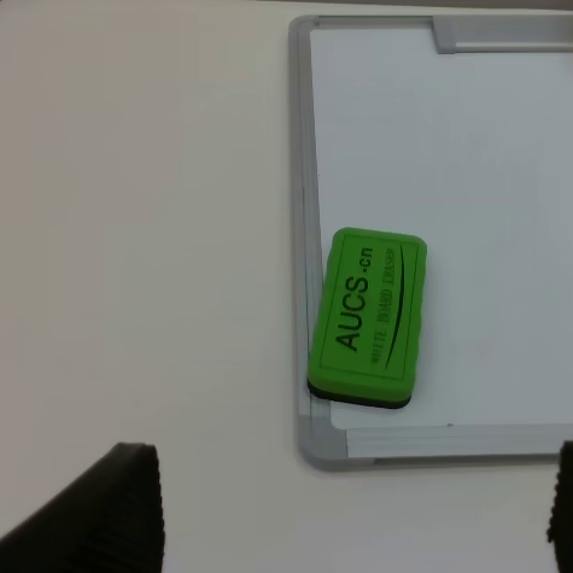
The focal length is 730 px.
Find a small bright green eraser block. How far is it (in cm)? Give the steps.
Pixel: (362, 361)
Endpoints: (320, 311), (420, 324)
Apparent span = sqrt((420 - 320)^2 + (324 - 311)^2) = 101 px
Actual span: about 5.6 cm
Distance from the camera = focal length * actual span / apparent span = 730 * 5.6 / 101 = 40.5 cm
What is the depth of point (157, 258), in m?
0.45
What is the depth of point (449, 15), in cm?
61.9
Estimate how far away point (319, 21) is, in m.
0.60
